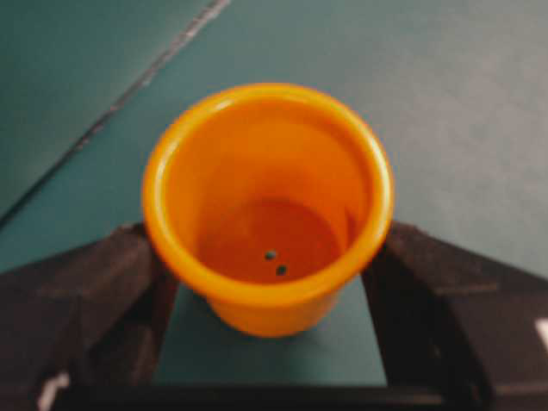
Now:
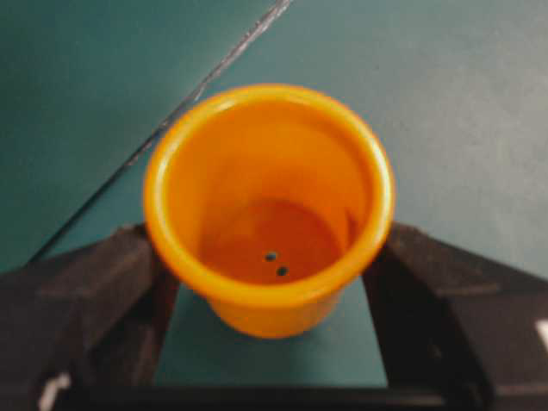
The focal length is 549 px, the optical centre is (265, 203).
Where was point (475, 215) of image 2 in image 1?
[420, 195]
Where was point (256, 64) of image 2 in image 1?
[205, 50]
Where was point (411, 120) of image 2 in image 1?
[359, 103]
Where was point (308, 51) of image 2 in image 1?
[258, 37]
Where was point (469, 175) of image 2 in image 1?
[415, 156]
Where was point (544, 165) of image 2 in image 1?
[489, 146]
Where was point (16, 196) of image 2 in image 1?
out of view
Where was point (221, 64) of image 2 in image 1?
[169, 50]
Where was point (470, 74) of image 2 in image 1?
[417, 59]
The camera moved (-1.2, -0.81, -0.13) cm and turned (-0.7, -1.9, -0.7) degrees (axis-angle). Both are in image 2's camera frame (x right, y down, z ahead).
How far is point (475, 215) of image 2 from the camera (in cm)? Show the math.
Match in image 1: (420, 195)
Lens distortion: small
Corrected for the turn = (420, 195) rotated by (0.7, 1.9, 0.7) degrees = (440, 190)
Shift in x = 440 - 475 = -35 px
Pixels from centre = 440 - 265 = 175 px
Depth = (focal length * move right - pixels from centre * move ahead) / shift = (549 * (-1.2) - 175 * (-0.13)) / (-35) = (-658.8 - (-22.75)) / (-35) = -636.05 / (-35) = 18.2 cm
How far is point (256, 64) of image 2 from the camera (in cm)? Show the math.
Match in image 1: (205, 50)
Lens distortion: small
Corrected for the turn = (205, 50) rotated by (0.7, 1.9, 0.7) degrees = (225, 43)
Shift in x = 225 - 256 = -31 px
Pixels from centre = 225 - 265 = -40 px
Depth = (focal length * move right - pixels from centre * move ahead) / shift = (549 * (-1.2) - (-40) * (-0.13)) / (-31) = (-658.8 - 5.2) / (-31) = -664 / (-31) = 21.4 cm
